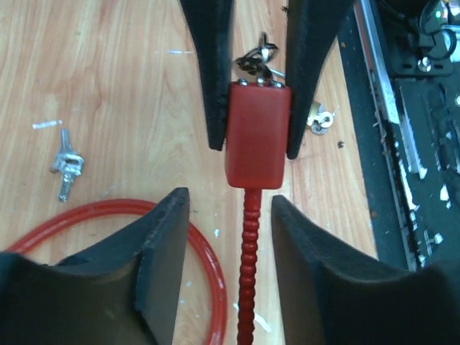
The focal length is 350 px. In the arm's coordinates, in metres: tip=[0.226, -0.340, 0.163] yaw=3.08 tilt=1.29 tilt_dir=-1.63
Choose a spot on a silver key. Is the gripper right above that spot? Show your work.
Silver key: pixel (68, 164)
Going straight down, the gripper lands at: (229, 199)
Offset right in the image ≈ -0.140 m
Offset up in the image ≈ 0.068 m
Image right, in the arm's axes = (cos(yaw), sin(yaw)) = (cos(3.08), sin(3.08)) = (-0.998, 0.062)
Image up, in the arm's axes = (-sin(yaw), cos(yaw)) = (-0.062, -0.998)
Move = offset right × image right + offset up × image up = -0.140 × (-0.998, 0.062) + 0.068 × (-0.062, -0.998) = (0.136, -0.077) m
New position = tip + move = (0.226, -0.340) + (0.136, -0.077) = (0.362, -0.417) m
Length of the move = √(0.136² + (-0.077)²) = 0.156 m
Lined up (within 0.02 m)? 0.156 ≥ 0.02, so no
